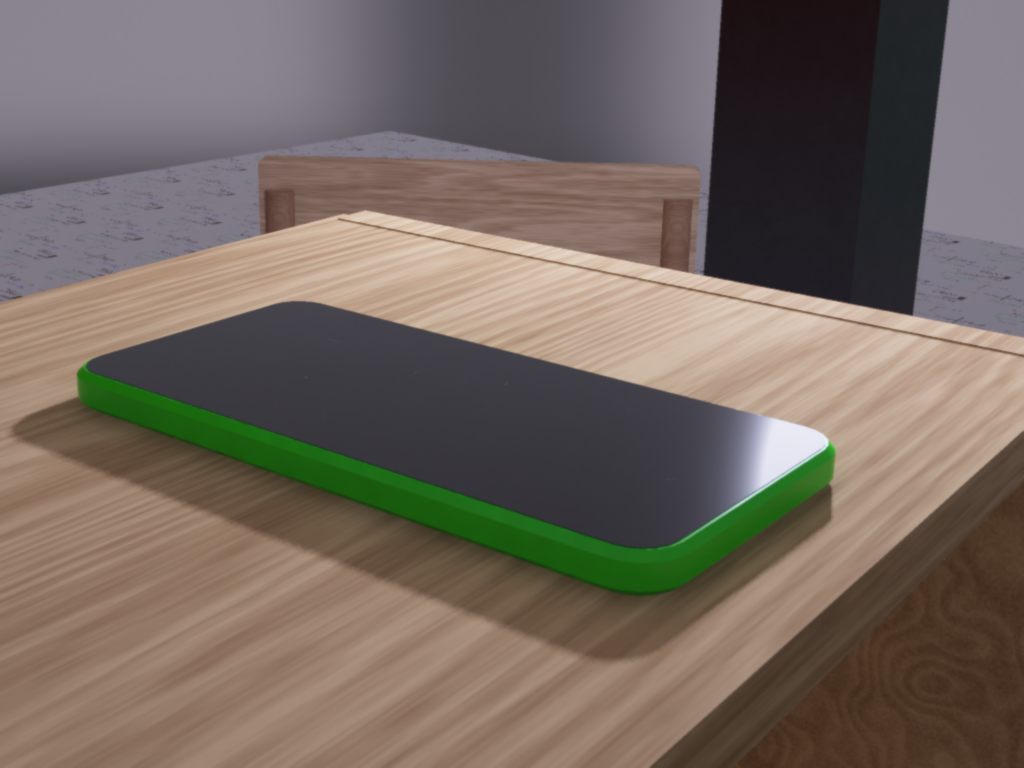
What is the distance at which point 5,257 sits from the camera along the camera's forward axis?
169.89 inches

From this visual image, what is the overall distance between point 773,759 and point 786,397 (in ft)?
0.49

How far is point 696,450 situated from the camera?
0.899 ft

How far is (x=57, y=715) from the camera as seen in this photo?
0.20 meters

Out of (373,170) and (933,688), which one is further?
(373,170)

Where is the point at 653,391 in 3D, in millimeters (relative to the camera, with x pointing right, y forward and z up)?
(29, 304, -2)

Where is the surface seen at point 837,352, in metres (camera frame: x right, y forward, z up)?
(0.078, 0.357, 0.008)

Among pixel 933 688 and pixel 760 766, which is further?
pixel 760 766

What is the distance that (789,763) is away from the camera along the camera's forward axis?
1.405 feet

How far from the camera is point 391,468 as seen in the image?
10.34 inches

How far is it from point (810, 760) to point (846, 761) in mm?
11

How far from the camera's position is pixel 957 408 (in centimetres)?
32.2

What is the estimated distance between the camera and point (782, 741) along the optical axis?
1.403 feet

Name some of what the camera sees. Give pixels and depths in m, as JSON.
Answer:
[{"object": "phone", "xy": [472, 439], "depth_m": 0.277}]

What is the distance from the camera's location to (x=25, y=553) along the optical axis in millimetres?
247

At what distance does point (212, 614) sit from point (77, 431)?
8.5 cm

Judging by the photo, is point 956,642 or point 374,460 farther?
point 956,642

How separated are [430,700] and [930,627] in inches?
8.70
